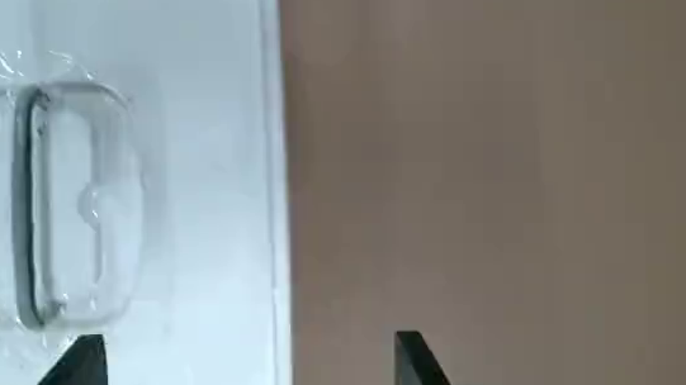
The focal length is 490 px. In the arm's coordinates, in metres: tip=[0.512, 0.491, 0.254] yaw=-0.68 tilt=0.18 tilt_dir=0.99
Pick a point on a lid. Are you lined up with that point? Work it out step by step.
Lid: pixel (84, 129)
Where the gripper would land: (269, 281)
Error right in the picture ~ -0.097 m
Error up in the picture ~ 0.080 m
Picture right, in the arm's axes = (cos(yaw), sin(yaw)) = (cos(-0.68), sin(-0.68)) = (0.778, -0.629)
Picture up, in the arm's axes = (-sin(yaw), cos(yaw)) = (0.629, 0.778)
Move = error right * picture right + error up * picture up = -0.097 * (0.778, -0.629) + 0.080 * (0.629, 0.778) = (-0.025, 0.123) m
Target = tip + move = (0.512, 0.491) + (-0.025, 0.123) = (0.487, 0.614) m
Length of the move = sqrt((-0.025)**2 + 0.123**2) = 0.126 m
Lined up (within 0.02 m)? 0.126 >= 0.02, so no
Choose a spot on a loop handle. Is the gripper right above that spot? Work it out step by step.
Loop handle: pixel (23, 207)
Where the gripper would land: (269, 281)
Error right in the picture ~ -0.124 m
Error up in the picture ~ 0.040 m
Picture right, in the arm's axes = (cos(yaw), sin(yaw)) = (cos(-0.68), sin(-0.68)) = (0.778, -0.629)
Picture up, in the arm's axes = (-sin(yaw), cos(yaw)) = (0.629, 0.778)
Move = error right * picture right + error up * picture up = -0.124 * (0.778, -0.629) + 0.040 * (0.629, 0.778) = (-0.071, 0.109) m
Target = tip + move = (0.512, 0.491) + (-0.071, 0.109) = (0.441, 0.600) m
Length of the move = sqrt((-0.071)**2 + 0.109**2) = 0.130 m
Lined up (within 0.02 m)? 0.130 >= 0.02, so no
